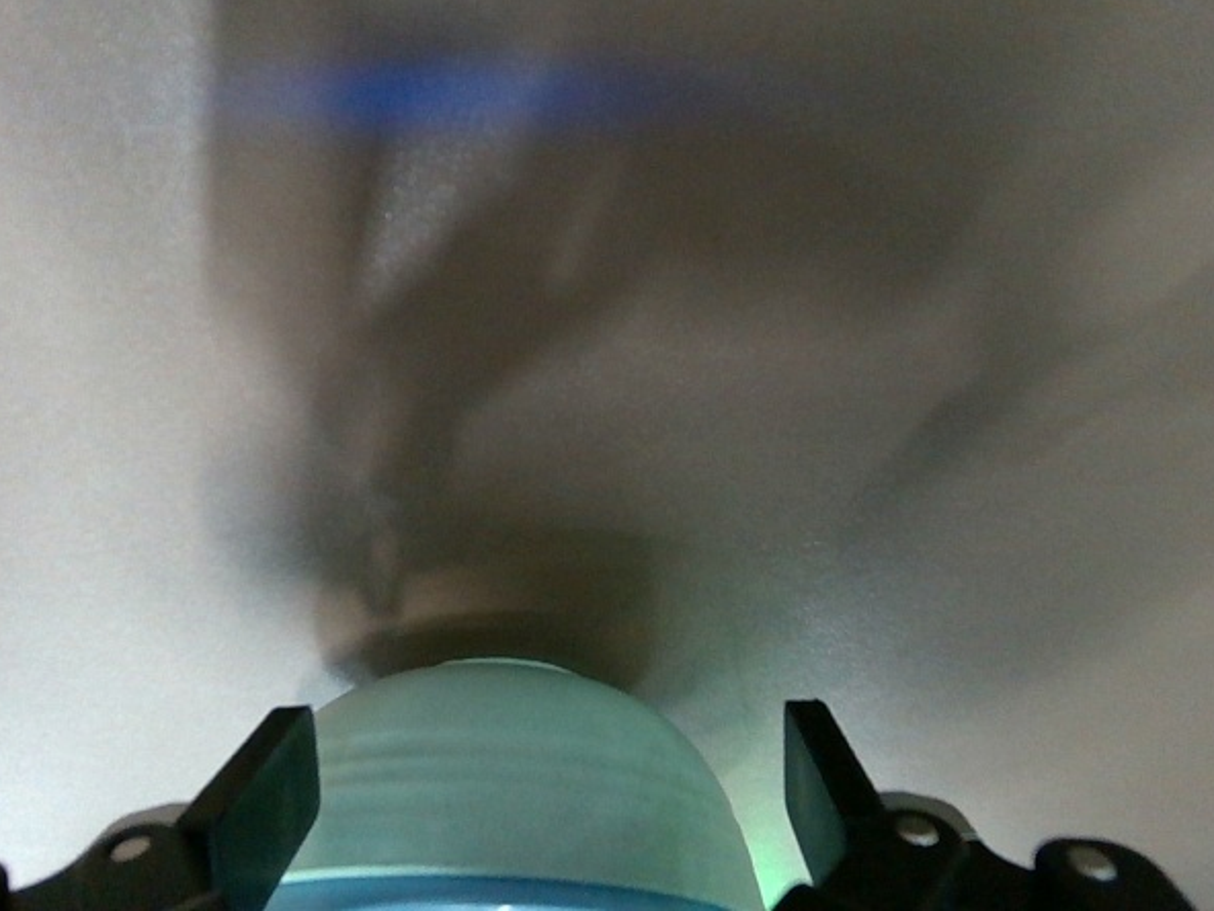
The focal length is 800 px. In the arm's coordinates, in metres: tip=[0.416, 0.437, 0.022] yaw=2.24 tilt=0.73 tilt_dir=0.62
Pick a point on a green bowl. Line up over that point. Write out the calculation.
Green bowl: pixel (499, 790)
Where the gripper would land: (553, 710)
Gap right in the image ≈ -0.009 m
Gap up in the image ≈ 0.003 m
Image right, in the arm's axes = (cos(yaw), sin(yaw)) = (cos(2.24), sin(2.24)) = (-0.620, 0.784)
Image up, in the arm's axes = (-sin(yaw), cos(yaw)) = (-0.784, -0.620)
Move = gap right × image right + gap up × image up = -0.009 × (-0.620, 0.784) + 0.003 × (-0.784, -0.620) = (0.003, -0.009) m
New position = tip + move = (0.416, 0.437) + (0.003, -0.009) = (0.419, 0.428) m
Distance to move = √(0.003² + (-0.009)²) = 0.009 m
Lined up before moving (within 0.02 m)? 0.009 < 0.02, so yes
